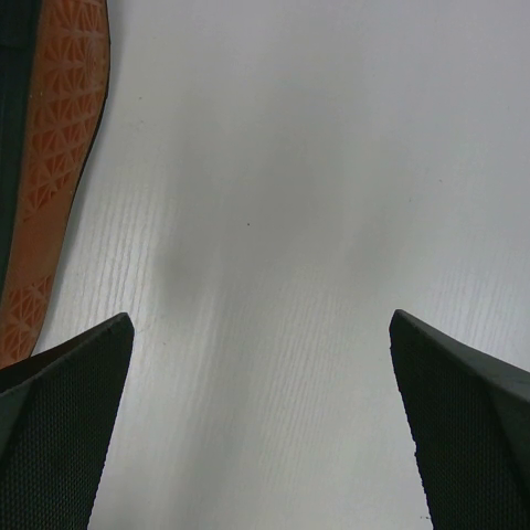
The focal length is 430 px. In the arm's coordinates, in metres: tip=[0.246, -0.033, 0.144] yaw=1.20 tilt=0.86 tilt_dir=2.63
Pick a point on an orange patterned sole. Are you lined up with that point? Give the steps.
Orange patterned sole: pixel (71, 61)
Where the gripper would land if lowered straight down: (227, 288)
Error right in the picture ≈ -0.077 m
Error up in the picture ≈ 0.114 m
Picture right, in the arm's axes = (cos(yaw), sin(yaw)) = (cos(1.20), sin(1.20)) = (0.362, 0.932)
Picture up, in the arm's axes = (-sin(yaw), cos(yaw)) = (-0.932, 0.362)
Move = error right × picture right + error up × picture up = -0.077 × (0.362, 0.932) + 0.114 × (-0.932, 0.362) = (-0.134, -0.030) m
Goal = tip + move = (0.246, -0.033) + (-0.134, -0.030) = (0.112, -0.063) m
Distance to move = √((-0.134)² + (-0.030)²) = 0.137 m
Lined up (within 0.02 m)? 0.137 ≥ 0.02, so no
